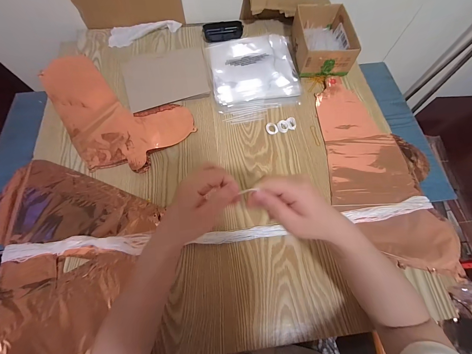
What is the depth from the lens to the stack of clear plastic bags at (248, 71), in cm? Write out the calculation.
Edge pixels: (212, 80), (295, 69)
Actual size across the view ≈ 21.3 cm
Size in the image = √((295 - 212)² + (80 - 69)²) = 84 px
Focal length ≈ 210 px
Distance from the camera = focal length × actual size / size in the image = 210 × 21.3 / 84 = 53.2 cm
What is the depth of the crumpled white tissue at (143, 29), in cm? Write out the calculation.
Edge pixels: (108, 37), (180, 27)
Actual size across the view ≈ 20.2 cm
Size in the image = √((180 - 108)² + (37 - 27)²) = 73 px
Distance from the camera = focal length × actual size / size in the image = 210 × 20.2 / 73 = 58.1 cm
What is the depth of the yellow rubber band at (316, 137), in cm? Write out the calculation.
Edge pixels: (312, 125), (318, 146)
Actual size across the view ≈ 4.8 cm
Size in the image = √((318 - 312)² + (146 - 125)²) = 22 px
Distance from the camera = focal length × actual size / size in the image = 210 × 4.8 / 22 = 45.8 cm
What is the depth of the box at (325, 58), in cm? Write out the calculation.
Edge pixels: (325, 4), (325, 75)
Actual size across the view ≈ 17.9 cm
Size in the image = 75 - 4 = 71 px
Distance from the camera = focal length × actual size / size in the image = 210 × 17.9 / 71 = 52.9 cm
